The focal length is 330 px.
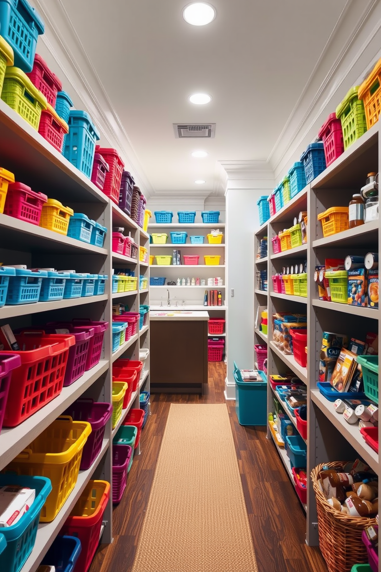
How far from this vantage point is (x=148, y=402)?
3434mm

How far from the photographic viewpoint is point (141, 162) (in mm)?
4172

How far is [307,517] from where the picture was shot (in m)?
1.82

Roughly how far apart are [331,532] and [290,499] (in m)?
0.83

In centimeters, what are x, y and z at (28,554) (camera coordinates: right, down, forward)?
(-50, 82, 102)

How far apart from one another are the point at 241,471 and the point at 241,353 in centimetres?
185

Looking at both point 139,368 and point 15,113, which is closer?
point 15,113

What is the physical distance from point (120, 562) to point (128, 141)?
11.4 ft

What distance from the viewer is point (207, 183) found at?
16.9 feet

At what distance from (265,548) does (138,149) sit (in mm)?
3684

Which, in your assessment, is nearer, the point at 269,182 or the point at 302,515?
the point at 302,515

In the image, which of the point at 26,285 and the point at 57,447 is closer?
the point at 26,285

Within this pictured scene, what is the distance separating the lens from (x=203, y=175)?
4719mm

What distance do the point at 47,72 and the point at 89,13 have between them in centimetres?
88

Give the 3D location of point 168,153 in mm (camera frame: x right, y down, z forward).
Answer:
(-258, -1544, 3902)

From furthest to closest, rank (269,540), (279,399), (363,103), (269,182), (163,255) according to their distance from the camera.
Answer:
(163,255), (269,182), (279,399), (269,540), (363,103)

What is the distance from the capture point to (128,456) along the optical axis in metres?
2.28

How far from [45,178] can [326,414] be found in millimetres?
1728

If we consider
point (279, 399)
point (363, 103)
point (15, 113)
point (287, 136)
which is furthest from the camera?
point (287, 136)

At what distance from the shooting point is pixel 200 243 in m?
5.88

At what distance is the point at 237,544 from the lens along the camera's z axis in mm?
1813

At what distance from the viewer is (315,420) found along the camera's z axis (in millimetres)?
1833

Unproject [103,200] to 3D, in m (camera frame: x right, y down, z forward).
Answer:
(-0.49, -0.48, 1.87)
